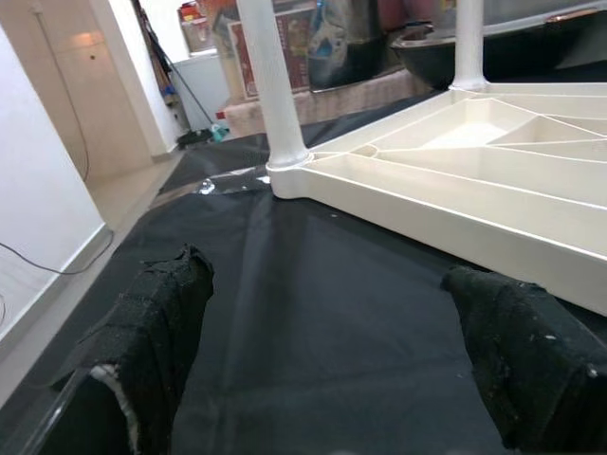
- Point (166, 269) to point (586, 263), how far, in cm? Just the number.
= 19
- Which is at less depth: point (235, 402) or point (388, 240)?
= point (235, 402)
- Which is closest to the camera between point (586, 263) and point (166, 269)?
= point (166, 269)
- What's the camera's distance to point (532, 350), in cm? Just the number.
= 7
- Please tell me the depth of point (382, 388) as seen from the camera. Use cm. Just the number.
= 19
